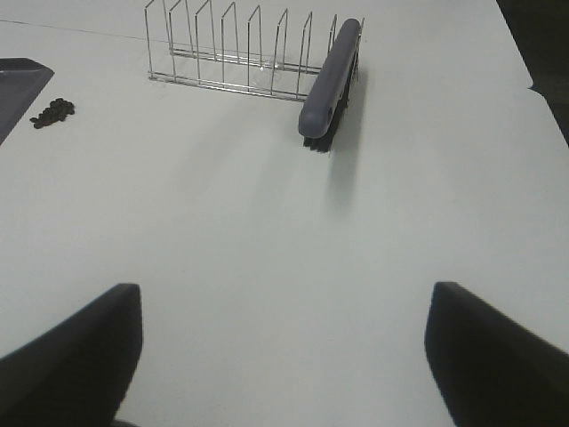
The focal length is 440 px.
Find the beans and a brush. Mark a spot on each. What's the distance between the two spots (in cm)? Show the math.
Beans: at (54, 111), depth ≈ 58.8 cm
Brush: at (329, 84), depth ≈ 46.4 cm
Offset across the image ≈ 34.8 cm
Depth offset = 58.8 - 46.4 = 12.4 cm
Straight-line distance = √(offset across the image² + depth offset²) = √(34.8² + 12.4²) = 36.9 cm
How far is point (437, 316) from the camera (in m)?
0.114
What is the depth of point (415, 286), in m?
0.434
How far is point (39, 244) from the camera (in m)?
0.443
